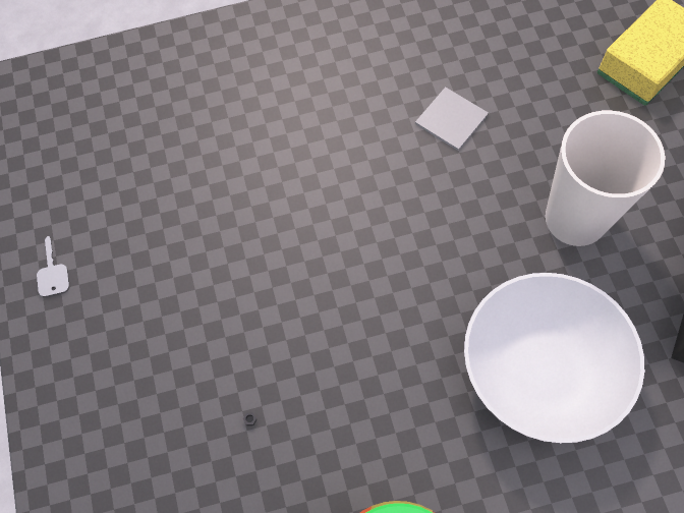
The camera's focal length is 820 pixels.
depth of the bowl near (x=554, y=357):
67.5 cm
more distant: the sponge near (x=653, y=50) or the spot at pixel (x=471, y=345):
The sponge near (x=653, y=50)
depth at the cup near (x=605, y=166):
69.4 cm
shallower of the key near (x=52, y=275) and the spot at pixel (x=6, y=12):
The key near (x=52, y=275)
the spot at pixel (x=552, y=383) camera range:
66.7 cm
true distance the key near (x=52, y=275) to the cup near (x=605, y=166):
48.6 cm
